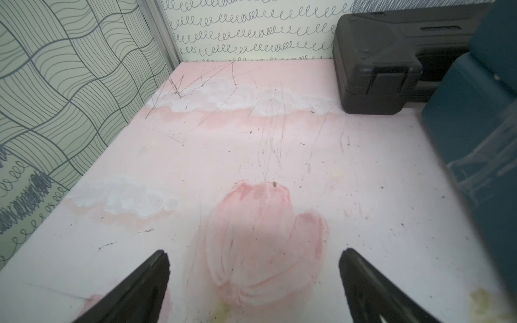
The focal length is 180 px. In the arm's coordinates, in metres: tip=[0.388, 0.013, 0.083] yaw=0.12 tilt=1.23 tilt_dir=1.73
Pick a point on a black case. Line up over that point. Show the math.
Black case: at (395, 51)
Going straight down, the gripper lands at: (265, 286)
Offset right in the picture ≈ 0.168 m
Offset up in the picture ≈ 0.200 m
Picture right, in the arm's axes = (cos(yaw), sin(yaw)) = (cos(0.12), sin(0.12)) = (0.993, 0.120)
Picture up, in the arm's axes = (-sin(yaw), cos(yaw)) = (-0.120, 0.993)
Move = offset right × picture right + offset up × picture up = 0.168 × (0.993, 0.120) + 0.200 × (-0.120, 0.993) = (0.143, 0.219) m
Target = tip + move = (0.388, 0.013) + (0.143, 0.219) = (0.531, 0.232) m
Length of the move = √(0.143² + 0.219²) = 0.262 m
Lined up before the move (within 0.02 m)? 0.262 ≥ 0.02, so no
